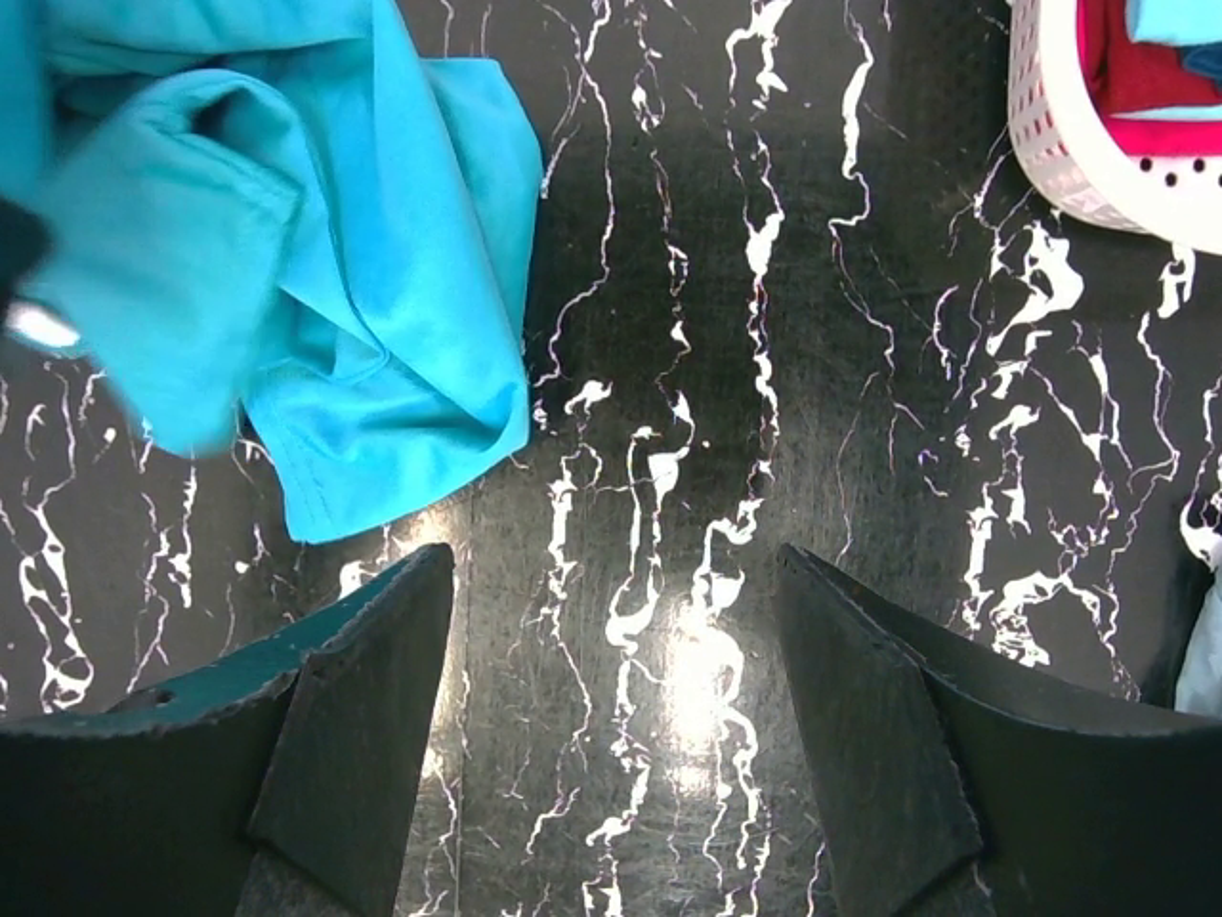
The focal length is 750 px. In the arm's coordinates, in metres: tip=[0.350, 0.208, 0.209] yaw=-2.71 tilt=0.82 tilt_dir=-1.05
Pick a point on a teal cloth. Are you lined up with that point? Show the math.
Teal cloth: pixel (287, 201)
Where the gripper would land, going straight down: (656, 487)
Offset right in the image ≈ -0.133 m
Offset up in the image ≈ 0.113 m
Image right, in the arm's axes = (cos(yaw), sin(yaw)) = (cos(-2.71), sin(-2.71)) = (-0.908, -0.418)
Image up, in the arm's axes = (-sin(yaw), cos(yaw)) = (0.418, -0.908)
Move = offset right × image right + offset up × image up = -0.133 × (-0.908, -0.418) + 0.113 × (0.418, -0.908) = (0.168, -0.047) m
New position = tip + move = (0.350, 0.208) + (0.168, -0.047) = (0.518, 0.161) m
Length of the move = √(0.168² + (-0.047)²) = 0.174 m
Lined up (within 0.02 m)? 0.174 ≥ 0.02, so no
